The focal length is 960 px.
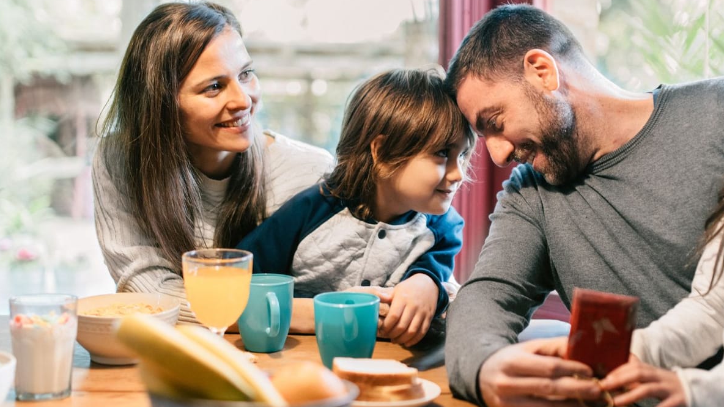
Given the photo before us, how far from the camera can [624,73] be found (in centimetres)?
288

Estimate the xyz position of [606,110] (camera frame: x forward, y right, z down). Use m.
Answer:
(1.86, 0.48, -0.18)

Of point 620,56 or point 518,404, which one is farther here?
point 620,56

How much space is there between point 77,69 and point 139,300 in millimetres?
1805

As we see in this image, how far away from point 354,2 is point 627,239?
1.82 m

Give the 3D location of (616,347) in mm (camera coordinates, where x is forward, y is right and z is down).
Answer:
(1178, 318, 180)

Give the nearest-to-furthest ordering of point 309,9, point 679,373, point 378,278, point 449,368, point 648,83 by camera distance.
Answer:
point 679,373, point 449,368, point 378,278, point 648,83, point 309,9

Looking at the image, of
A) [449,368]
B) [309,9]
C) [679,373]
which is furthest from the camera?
[309,9]

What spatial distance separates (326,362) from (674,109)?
0.83m

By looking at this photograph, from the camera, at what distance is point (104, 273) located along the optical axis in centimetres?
332

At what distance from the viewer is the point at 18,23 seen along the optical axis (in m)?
3.15

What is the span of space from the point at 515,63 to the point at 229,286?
0.74 m

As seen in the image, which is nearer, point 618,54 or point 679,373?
point 679,373

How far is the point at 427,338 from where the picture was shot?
174 cm

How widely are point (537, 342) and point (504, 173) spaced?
195 cm

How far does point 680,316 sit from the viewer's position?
4.71 ft

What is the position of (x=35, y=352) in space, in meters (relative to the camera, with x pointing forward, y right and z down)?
(1.30, -0.43, 0.20)

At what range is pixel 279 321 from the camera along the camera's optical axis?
1563 millimetres

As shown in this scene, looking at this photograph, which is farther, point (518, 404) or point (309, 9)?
point (309, 9)

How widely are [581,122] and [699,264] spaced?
1.41 feet

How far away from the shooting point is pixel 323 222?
2063 mm

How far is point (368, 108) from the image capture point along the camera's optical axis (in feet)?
6.81

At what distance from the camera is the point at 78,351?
1.62 metres
